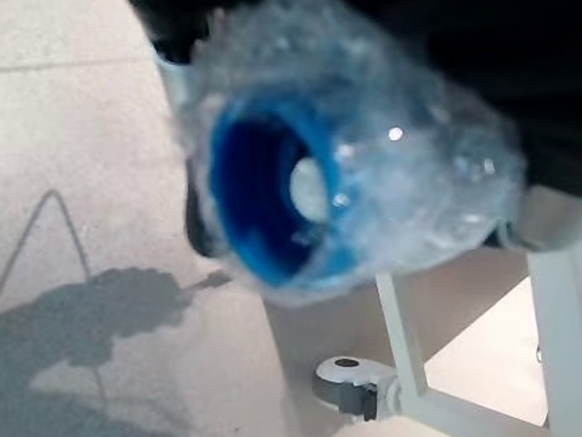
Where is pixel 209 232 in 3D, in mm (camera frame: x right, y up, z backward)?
(-19, -4, -103)

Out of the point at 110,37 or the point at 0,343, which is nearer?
the point at 0,343

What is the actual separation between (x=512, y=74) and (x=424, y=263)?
0.043 meters

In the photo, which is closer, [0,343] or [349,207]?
[349,207]

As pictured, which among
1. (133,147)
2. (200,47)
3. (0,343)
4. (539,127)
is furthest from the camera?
(133,147)

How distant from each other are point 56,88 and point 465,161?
22.91 inches

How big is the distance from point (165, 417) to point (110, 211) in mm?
277

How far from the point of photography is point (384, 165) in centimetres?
7.6

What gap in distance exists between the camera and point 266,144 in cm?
9.0

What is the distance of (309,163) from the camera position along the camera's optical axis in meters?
0.085

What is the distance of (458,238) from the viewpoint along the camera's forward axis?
86 millimetres

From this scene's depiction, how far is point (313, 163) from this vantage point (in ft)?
0.272

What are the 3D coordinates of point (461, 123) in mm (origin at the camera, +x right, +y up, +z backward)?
(28, 16, -71)

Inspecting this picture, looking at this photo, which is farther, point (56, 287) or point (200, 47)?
point (56, 287)

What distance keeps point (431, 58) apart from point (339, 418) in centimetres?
71.5

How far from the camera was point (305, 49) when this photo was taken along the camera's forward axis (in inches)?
3.09

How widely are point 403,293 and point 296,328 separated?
21.2 cm

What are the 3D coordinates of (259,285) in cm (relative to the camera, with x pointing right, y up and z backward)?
(-0.7, -1.5, -9.3)

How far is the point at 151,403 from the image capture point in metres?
0.544

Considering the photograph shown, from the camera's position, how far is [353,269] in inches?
3.37

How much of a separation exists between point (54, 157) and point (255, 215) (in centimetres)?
52.3

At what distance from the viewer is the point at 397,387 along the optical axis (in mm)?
527

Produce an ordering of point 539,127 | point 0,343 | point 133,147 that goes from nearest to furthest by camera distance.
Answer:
1. point 539,127
2. point 0,343
3. point 133,147
